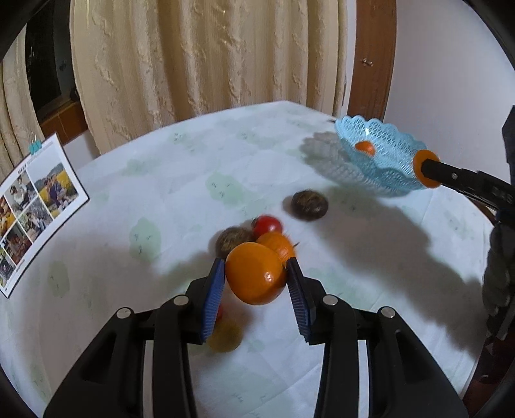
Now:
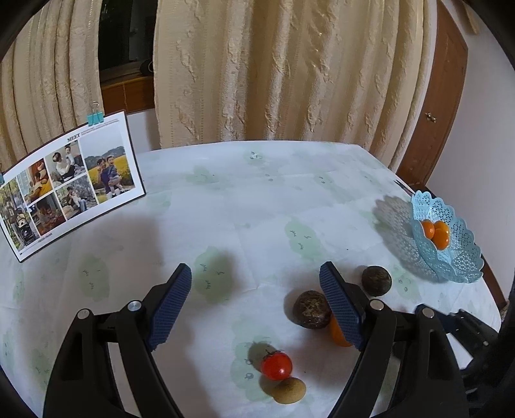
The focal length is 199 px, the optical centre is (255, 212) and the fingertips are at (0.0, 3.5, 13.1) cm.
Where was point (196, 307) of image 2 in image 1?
[131, 270]
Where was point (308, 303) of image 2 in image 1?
[225, 237]
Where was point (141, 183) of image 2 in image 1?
[83, 189]
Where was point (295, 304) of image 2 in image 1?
[216, 244]
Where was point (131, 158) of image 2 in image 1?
[70, 170]
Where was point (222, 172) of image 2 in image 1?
[151, 158]
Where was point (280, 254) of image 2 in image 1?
[202, 206]
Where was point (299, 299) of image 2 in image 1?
[219, 237]
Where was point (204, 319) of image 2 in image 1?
[139, 279]
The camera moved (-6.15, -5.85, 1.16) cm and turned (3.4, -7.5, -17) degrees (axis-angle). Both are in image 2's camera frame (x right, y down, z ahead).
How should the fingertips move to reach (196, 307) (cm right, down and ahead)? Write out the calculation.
In image 1: (131, 270)
Lens distortion: too large to triangulate
Estimated depth ≈ 17.6 cm
Right of the camera ≈ -5.9 cm
Down from the camera ≈ 9.5 cm
Offset = (right, down, depth) - fingertips = (-5.9, 9.5, 17.6) - (0.0, 3.5, 13.1) = (-5.9, 6.0, 4.5) cm
Would the fingertips close on that exact spot? no
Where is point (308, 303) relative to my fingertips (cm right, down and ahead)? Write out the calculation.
In image 1: (225, 237)
Lens distortion: too large to triangulate
Estimated depth ≈ 17.2 cm
Right of the camera ≈ 5.1 cm
Down from the camera ≈ 8.7 cm
Offset = (right, down, depth) - fingertips = (5.1, 8.7, 17.2) - (0.0, 3.5, 13.1) = (5.1, 5.2, 4.1) cm
Would the fingertips close on that exact spot? no
